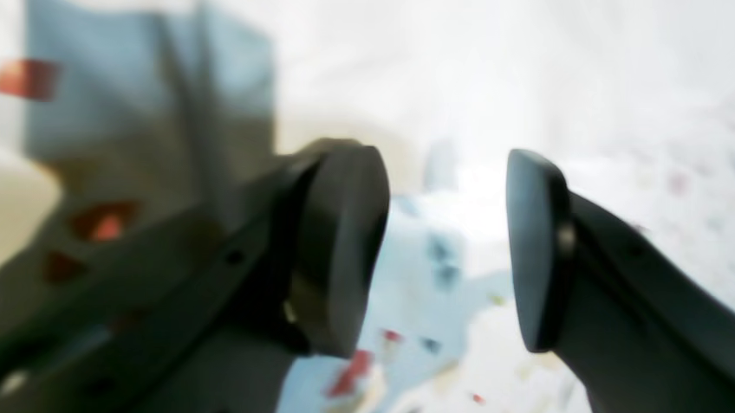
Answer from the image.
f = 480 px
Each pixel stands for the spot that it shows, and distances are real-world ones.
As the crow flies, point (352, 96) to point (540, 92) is 7cm.
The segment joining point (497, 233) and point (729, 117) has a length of 17cm.
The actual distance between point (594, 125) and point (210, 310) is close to 15cm.
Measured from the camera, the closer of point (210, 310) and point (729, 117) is point (210, 310).
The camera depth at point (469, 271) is 15cm.
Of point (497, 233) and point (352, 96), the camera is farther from point (497, 233).
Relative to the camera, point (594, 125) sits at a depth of 17cm.
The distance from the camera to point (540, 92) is 15cm.
